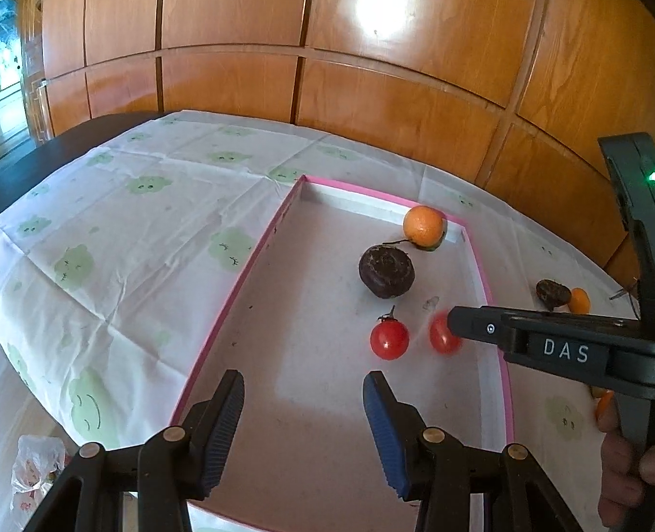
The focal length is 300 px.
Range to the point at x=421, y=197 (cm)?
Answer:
38.6 cm
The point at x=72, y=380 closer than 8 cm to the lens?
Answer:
no
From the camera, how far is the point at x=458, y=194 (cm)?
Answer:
43.0 cm
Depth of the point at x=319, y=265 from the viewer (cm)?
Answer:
24.5 cm
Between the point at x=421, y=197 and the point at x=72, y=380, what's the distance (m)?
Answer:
0.427 m
